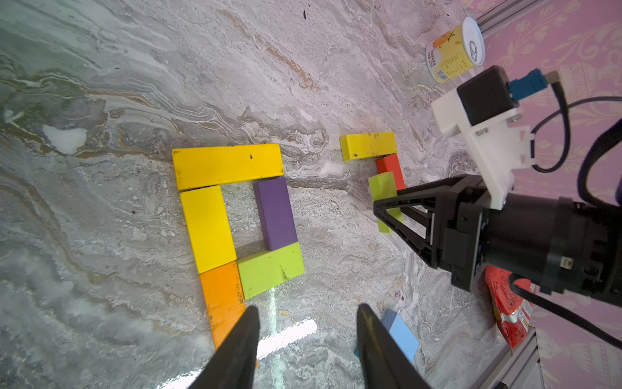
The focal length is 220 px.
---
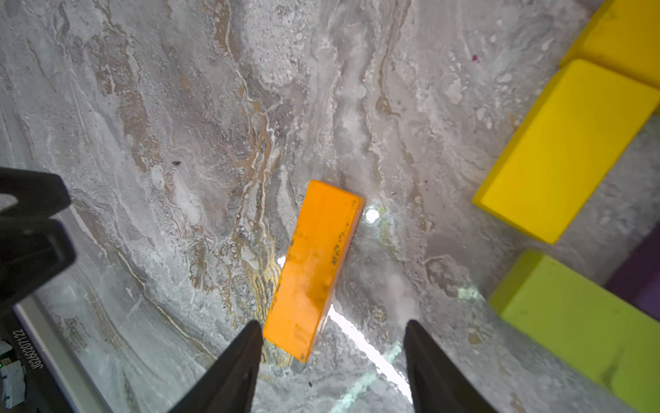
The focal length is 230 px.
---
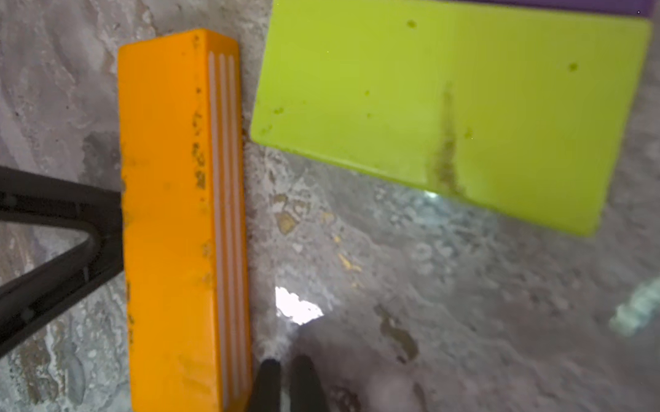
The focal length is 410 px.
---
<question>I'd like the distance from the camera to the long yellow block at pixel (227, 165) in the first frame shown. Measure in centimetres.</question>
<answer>18.6 cm</answer>
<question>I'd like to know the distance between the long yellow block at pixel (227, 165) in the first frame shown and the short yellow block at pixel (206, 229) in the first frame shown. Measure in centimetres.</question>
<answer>5.2 cm</answer>
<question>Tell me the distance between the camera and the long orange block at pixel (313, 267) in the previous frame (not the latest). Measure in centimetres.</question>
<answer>12.0 cm</answer>
